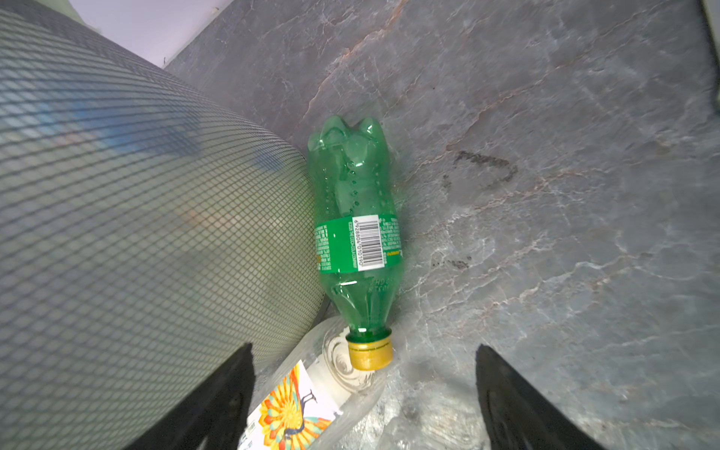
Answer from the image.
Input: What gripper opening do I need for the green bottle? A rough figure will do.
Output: 6 cm wide.
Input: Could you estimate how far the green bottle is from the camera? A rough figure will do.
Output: That's 17 cm.
